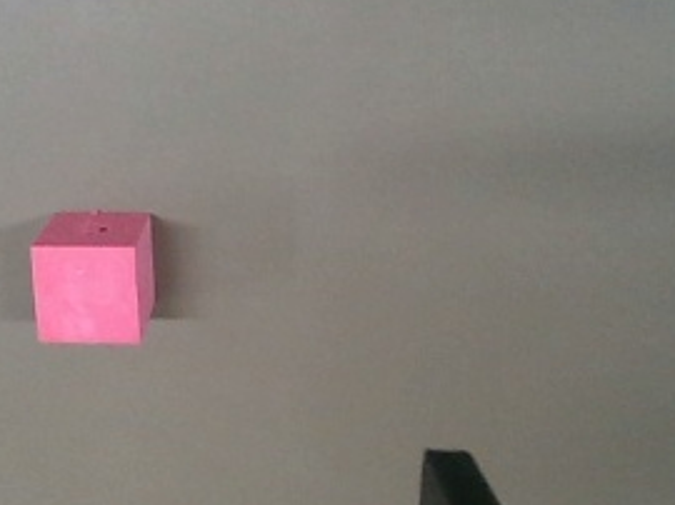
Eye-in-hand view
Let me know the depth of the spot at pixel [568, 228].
59.9cm

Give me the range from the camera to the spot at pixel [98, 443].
63.6cm

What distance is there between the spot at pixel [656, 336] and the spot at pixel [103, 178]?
34.7cm

